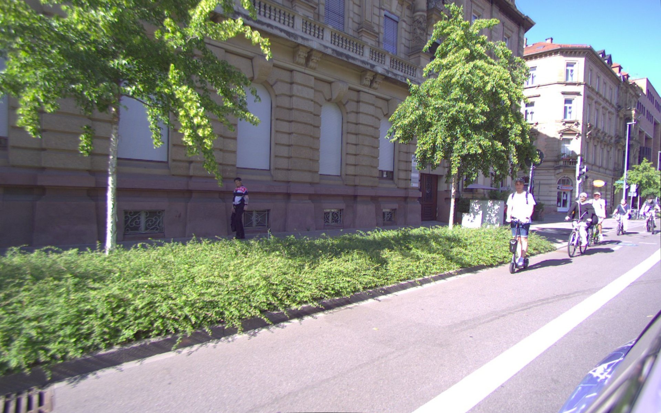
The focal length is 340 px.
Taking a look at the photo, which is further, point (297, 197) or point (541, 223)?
point (541, 223)

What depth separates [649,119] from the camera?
55.4m

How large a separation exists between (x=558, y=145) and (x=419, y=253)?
34.2 metres

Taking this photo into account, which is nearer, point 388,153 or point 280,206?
point 280,206

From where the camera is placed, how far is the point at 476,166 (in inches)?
489

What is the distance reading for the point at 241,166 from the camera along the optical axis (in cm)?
1127

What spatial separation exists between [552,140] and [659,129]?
54061 mm

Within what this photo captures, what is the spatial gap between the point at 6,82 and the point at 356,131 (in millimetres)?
11102

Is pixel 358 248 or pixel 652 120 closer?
pixel 358 248

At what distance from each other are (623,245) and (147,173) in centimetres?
1528

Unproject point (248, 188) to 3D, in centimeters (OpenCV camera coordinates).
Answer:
(-226, -40, 986)

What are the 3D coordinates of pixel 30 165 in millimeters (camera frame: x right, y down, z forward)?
(-6693, -808, 7729)

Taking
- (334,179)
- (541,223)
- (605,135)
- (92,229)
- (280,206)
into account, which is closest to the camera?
(92,229)

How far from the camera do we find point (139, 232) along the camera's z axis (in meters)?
9.17

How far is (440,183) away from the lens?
1875 centimetres

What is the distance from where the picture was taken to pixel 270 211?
11613 millimetres

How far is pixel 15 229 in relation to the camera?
749 centimetres

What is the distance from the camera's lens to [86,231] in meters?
8.08

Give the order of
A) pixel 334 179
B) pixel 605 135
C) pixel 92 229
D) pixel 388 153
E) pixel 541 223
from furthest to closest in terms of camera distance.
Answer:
pixel 605 135 → pixel 541 223 → pixel 388 153 → pixel 334 179 → pixel 92 229

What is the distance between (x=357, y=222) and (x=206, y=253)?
30.1 feet

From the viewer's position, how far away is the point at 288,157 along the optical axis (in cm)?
1207

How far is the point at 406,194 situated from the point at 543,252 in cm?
677

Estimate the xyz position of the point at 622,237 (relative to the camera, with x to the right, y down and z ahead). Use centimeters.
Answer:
(1212, 139, 1397)
